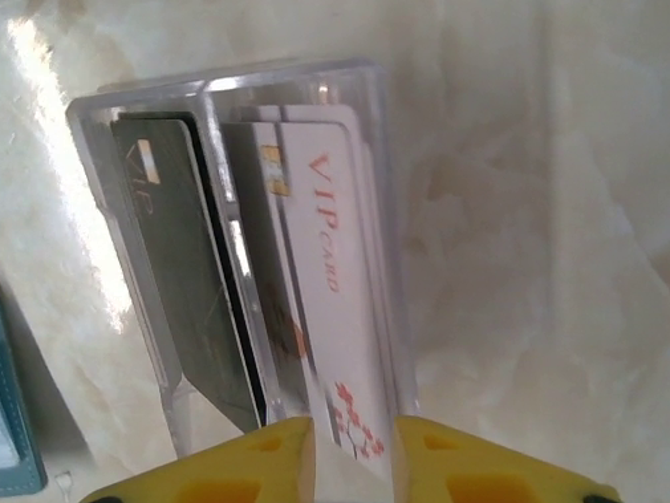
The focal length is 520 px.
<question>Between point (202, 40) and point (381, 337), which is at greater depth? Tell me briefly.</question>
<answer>Seen from the camera, of point (202, 40) and point (381, 337) the further one is point (202, 40).</answer>
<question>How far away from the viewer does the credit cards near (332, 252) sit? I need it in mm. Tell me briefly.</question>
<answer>The z-distance from the camera to the credit cards near (332, 252) is 110 mm.</answer>
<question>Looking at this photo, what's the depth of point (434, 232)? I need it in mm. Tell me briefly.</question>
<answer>The depth of point (434, 232) is 163 mm.</answer>
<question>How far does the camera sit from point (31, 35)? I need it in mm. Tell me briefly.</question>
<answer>Relative to the camera, point (31, 35) sits at a depth of 149 mm.</answer>
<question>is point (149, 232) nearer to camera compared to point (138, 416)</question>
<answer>yes</answer>
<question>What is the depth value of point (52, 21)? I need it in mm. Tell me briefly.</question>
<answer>Measured from the camera, point (52, 21) is 147 mm away.</answer>
